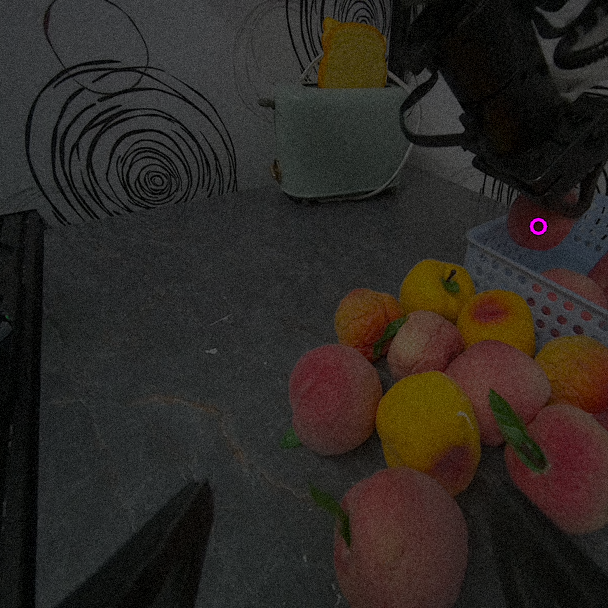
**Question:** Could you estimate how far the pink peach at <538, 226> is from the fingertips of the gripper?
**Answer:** 315 mm

